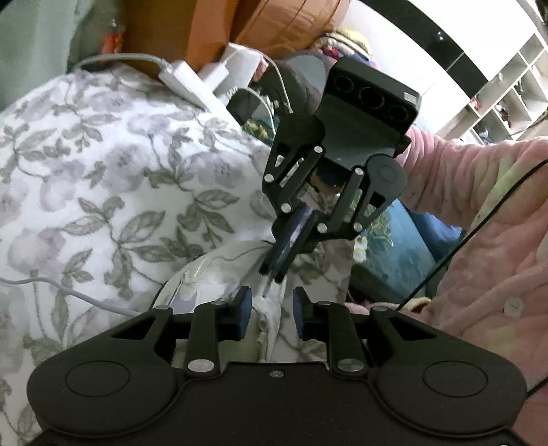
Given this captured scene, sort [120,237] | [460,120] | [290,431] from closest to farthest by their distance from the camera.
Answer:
[290,431] < [120,237] < [460,120]

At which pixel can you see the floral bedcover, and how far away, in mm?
(103, 178), 220 mm

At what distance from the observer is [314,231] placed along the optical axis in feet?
0.60

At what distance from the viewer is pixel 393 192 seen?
20.0cm

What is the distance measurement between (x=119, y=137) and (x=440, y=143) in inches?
18.15

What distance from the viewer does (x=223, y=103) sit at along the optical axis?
38.5 centimetres

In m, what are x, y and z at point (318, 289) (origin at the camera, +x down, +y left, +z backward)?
(0.069, -0.047, -0.289)

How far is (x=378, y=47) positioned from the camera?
158.5 centimetres

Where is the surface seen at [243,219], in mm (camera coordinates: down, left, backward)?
(-11, 39, -287)

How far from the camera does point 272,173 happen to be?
19.7 centimetres

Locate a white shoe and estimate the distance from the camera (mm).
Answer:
(206,274), 173 mm

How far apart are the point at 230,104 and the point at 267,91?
19.7 cm

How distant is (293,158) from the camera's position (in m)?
0.20

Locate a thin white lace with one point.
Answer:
(266,290)

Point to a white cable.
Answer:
[69,292]

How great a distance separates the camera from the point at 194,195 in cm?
26.9

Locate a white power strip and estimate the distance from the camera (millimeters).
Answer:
(185, 82), 307 millimeters

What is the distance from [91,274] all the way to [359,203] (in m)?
0.23

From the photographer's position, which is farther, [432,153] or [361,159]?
[432,153]

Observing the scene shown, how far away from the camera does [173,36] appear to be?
0.947 feet

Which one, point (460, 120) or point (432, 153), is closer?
point (432, 153)

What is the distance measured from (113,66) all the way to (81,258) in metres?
0.36
